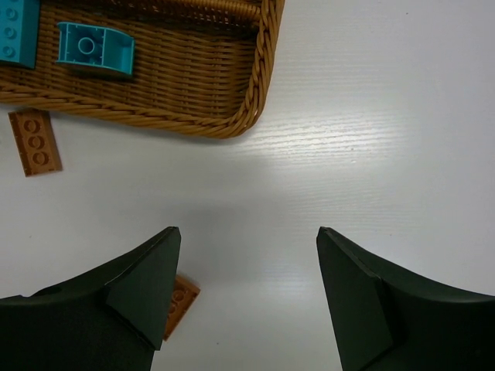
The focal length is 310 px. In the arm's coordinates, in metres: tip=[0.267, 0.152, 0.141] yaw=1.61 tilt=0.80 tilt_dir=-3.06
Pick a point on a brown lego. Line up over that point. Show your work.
Brown lego: pixel (32, 125)
Spot straight below the gripper: (256, 201)
Error right in the picture ~ -0.220 m
Error up in the picture ~ 0.077 m
Picture right, in the arm's axes = (cos(yaw), sin(yaw)) = (cos(1.61), sin(1.61)) = (-0.039, 0.999)
Picture up, in the arm's axes = (-sin(yaw), cos(yaw)) = (-0.999, -0.039)
Move = error right * picture right + error up * picture up = -0.220 * (-0.039, 0.999) + 0.077 * (-0.999, -0.039) = (-0.068, -0.223) m
Target = tip + move = (0.267, 0.152) + (-0.068, -0.223) = (0.199, -0.071) m
Length of the move = sqrt((-0.068)**2 + (-0.223)**2) = 0.233 m
Lined up already (within 0.02 m)? 0.233 >= 0.02, so no
